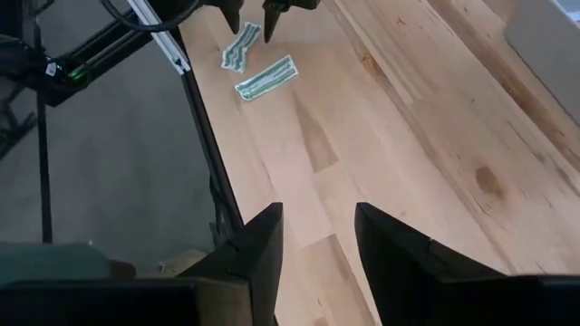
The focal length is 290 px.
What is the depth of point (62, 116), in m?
1.895
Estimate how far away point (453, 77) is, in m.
0.316
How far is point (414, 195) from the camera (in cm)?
29.5
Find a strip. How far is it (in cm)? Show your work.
Position in the image: (281, 71)
Endpoints: (241, 95), (294, 64)
Span in the image = √((294 - 241)² + (95 - 64)²) = 61 px
Physical span ≈ 8.2 cm
Distance = focal length · physical span / span in the image = 290 · 8.2 / 61 = 39.0 cm
